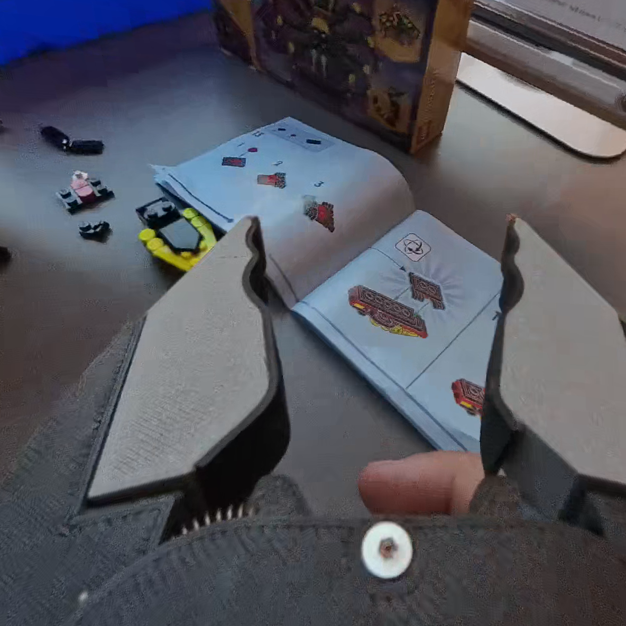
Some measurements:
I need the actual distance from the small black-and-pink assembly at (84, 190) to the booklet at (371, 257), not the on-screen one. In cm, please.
16.5
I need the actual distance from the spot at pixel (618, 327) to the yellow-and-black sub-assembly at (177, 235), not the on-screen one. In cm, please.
20.0
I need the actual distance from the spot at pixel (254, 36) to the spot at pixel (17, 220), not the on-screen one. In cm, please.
19.9
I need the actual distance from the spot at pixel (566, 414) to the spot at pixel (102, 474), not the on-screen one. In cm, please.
7.1
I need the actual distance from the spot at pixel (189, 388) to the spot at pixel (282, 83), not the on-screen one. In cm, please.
30.8
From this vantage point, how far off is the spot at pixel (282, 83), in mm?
320
